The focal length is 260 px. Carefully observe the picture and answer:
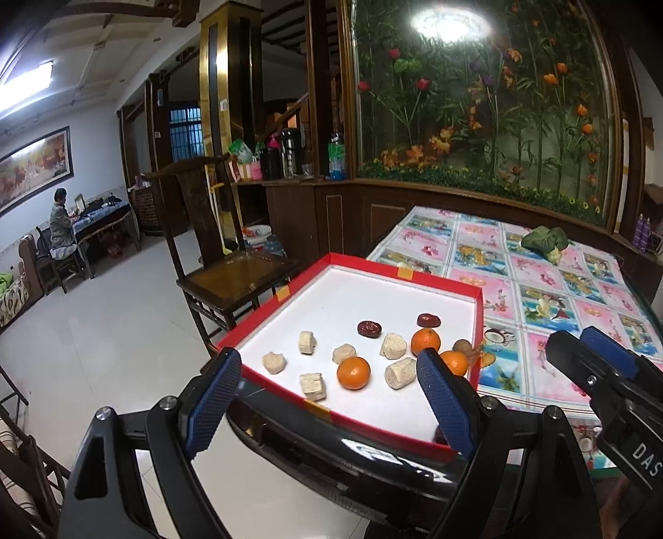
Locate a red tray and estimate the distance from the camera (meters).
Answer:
[478,327], 0.278 meters

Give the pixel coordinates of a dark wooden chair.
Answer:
(237, 281)

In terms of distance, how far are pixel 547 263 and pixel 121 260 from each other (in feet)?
13.009

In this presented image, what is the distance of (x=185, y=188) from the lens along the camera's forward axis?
947 mm

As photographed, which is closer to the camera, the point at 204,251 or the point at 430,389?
the point at 430,389

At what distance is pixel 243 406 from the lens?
0.238 meters

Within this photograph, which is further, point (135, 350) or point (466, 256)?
point (135, 350)

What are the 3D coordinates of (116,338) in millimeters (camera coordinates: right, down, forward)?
(-1528, 416, 1333)

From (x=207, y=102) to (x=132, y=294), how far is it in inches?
73.20

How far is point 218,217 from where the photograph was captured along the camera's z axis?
6.290 feet

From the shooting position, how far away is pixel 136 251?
9.296 ft

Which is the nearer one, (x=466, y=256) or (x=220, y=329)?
(x=466, y=256)

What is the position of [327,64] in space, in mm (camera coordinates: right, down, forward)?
(-10, -1529, 1331)

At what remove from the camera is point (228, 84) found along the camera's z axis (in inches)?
58.95

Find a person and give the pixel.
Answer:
(61, 224)

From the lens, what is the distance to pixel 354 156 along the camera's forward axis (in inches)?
59.08

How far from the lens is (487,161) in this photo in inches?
45.89

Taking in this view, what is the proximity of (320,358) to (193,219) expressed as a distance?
1002 mm

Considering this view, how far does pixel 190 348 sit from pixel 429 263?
4.441 ft

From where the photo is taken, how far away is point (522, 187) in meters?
1.108

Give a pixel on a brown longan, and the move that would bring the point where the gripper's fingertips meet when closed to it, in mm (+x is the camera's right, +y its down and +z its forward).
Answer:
(461, 345), offset (148, 38, 121)
